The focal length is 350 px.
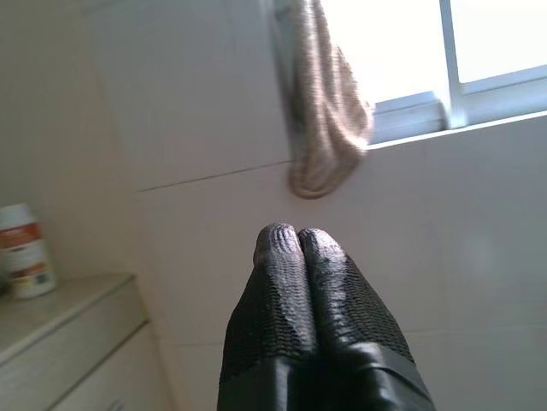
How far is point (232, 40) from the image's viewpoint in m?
0.394

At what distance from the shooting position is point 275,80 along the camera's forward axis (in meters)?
0.387

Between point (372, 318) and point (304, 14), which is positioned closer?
point (372, 318)

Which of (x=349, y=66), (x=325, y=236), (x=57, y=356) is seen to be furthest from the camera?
(x=349, y=66)

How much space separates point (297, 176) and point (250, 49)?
0.155m

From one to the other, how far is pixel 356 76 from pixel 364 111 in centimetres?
5.1

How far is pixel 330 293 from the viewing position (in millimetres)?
63

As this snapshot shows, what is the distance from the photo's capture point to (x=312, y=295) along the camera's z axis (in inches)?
2.53

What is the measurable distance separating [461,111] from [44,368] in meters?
0.533

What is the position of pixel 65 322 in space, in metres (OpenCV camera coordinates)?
(-0.234, 0.129, 0.382)

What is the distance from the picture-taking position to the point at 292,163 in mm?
392

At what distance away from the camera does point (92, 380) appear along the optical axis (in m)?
0.398

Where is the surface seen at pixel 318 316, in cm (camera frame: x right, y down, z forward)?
(0.7, 1.9, 6.1)

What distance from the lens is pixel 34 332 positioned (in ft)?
1.164

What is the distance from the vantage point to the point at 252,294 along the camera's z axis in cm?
6.7

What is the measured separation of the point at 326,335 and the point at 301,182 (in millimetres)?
317

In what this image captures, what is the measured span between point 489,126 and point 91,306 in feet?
1.620

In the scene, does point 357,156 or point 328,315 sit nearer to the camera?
point 328,315

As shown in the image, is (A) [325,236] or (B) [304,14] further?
(B) [304,14]

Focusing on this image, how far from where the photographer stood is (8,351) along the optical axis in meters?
0.326

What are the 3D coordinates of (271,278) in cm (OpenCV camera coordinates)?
(-0.1, 1.4, 6.6)

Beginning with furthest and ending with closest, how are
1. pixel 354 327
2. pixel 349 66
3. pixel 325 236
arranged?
pixel 349 66, pixel 325 236, pixel 354 327
